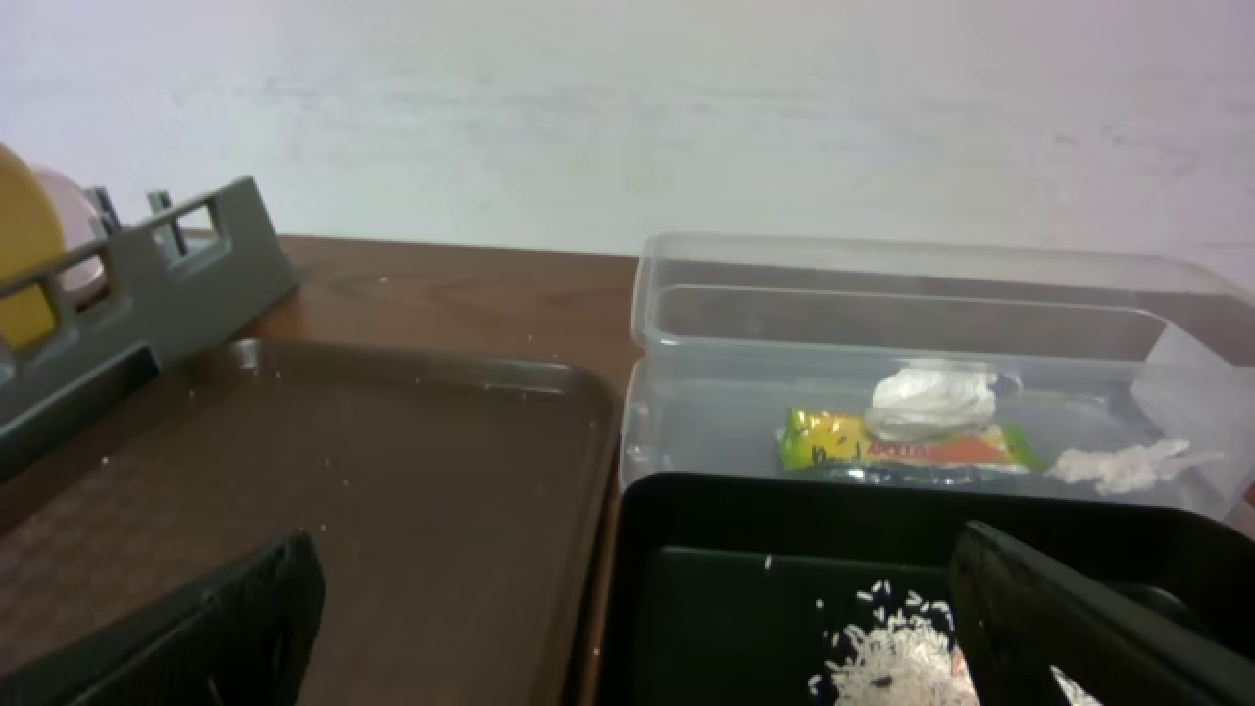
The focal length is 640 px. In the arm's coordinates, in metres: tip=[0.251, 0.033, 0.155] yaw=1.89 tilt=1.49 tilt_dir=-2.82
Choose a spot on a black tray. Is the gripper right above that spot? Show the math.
Black tray: pixel (716, 620)
Spot straight below the gripper: below the image
Error right in the image ≈ 0.039 m
Error up in the image ≈ 0.119 m
Image right, in the arm's axes = (cos(yaw), sin(yaw)) = (cos(1.89), sin(1.89)) = (-0.314, 0.949)
Image up, in the arm's axes = (-sin(yaw), cos(yaw)) = (-0.949, -0.314)
Move = error right × image right + error up × image up = 0.039 × (-0.314, 0.949) + 0.119 × (-0.949, -0.314) = (-0.125, 0.000) m
New position = tip + move = (0.251, 0.033) + (-0.125, 0.000) = (0.126, 0.033) m
Length of the move = √((-0.125)² + 0.000²) = 0.125 m
Lined up (within 0.02 m)? 0.125 ≥ 0.02, so no
